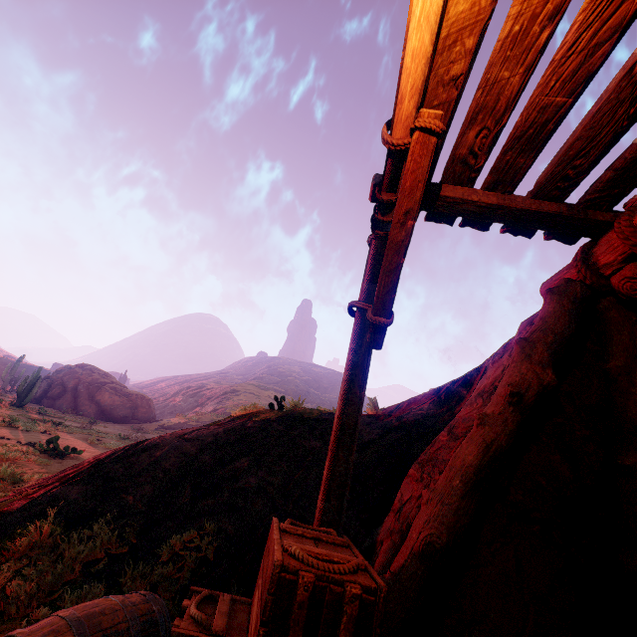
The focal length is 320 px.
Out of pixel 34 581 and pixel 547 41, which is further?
pixel 34 581

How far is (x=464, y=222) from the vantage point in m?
3.69

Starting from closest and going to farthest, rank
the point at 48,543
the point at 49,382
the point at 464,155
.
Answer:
the point at 464,155 → the point at 48,543 → the point at 49,382

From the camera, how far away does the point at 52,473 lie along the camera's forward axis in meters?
8.33

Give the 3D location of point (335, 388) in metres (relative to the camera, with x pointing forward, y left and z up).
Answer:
(77.19, -4.22, -17.01)

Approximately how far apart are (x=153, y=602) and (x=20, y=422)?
18550 millimetres

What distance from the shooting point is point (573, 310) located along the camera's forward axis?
3.31 metres

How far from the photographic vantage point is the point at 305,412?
249 inches

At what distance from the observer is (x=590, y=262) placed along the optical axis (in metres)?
3.25

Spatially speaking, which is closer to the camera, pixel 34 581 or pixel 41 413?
pixel 34 581

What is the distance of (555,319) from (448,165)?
75.5 inches

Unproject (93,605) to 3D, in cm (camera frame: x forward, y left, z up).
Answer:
(222, 157, -200)

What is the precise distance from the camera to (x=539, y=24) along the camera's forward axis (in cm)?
205

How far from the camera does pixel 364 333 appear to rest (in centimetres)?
335

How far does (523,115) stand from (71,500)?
7.00 metres

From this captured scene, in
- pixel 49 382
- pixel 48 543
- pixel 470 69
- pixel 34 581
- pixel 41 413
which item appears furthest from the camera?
pixel 49 382

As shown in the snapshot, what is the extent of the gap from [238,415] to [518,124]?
21.8 feet

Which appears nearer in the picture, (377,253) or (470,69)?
(470,69)

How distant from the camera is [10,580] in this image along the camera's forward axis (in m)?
3.41

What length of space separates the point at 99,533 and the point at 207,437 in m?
2.03

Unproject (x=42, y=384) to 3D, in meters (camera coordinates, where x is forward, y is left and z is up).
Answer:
(31.17, 27.03, -6.48)

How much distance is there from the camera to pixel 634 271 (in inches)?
113

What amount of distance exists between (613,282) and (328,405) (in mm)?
66346
